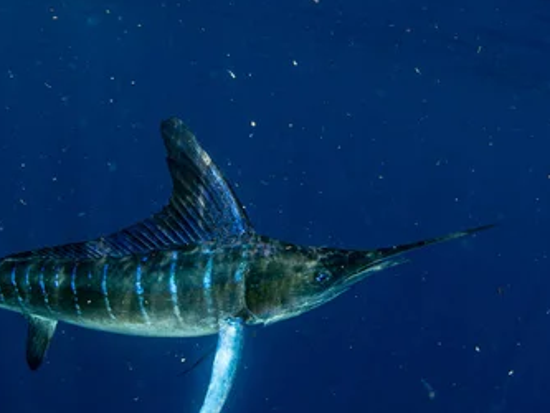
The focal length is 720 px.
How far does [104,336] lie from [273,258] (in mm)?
15052

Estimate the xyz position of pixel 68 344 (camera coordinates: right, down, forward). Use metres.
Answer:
(-5.09, 3.39, 17.92)

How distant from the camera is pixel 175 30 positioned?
3773 cm

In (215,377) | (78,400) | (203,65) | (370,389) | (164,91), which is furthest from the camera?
(164,91)

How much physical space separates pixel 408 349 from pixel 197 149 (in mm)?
29479

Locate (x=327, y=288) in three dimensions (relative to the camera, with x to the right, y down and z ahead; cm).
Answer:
(28, 43, 385)

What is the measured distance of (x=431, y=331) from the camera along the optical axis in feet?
121

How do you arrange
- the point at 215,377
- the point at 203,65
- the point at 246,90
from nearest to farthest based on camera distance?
1. the point at 215,377
2. the point at 203,65
3. the point at 246,90

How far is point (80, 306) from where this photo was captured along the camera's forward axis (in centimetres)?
423

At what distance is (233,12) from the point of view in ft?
99.0

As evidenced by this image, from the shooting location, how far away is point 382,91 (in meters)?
47.3

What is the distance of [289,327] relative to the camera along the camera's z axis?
22.7 m

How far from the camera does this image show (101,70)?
68.4 m

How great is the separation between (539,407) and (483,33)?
52.4 ft

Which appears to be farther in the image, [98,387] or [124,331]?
[98,387]

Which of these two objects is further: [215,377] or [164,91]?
[164,91]

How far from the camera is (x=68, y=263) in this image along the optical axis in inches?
168

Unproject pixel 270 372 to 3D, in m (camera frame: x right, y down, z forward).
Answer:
(-0.14, 4.78, 20.99)

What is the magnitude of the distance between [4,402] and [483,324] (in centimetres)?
2872

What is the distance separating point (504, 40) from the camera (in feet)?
82.1

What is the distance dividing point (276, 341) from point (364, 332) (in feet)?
25.7

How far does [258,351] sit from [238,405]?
3.39m
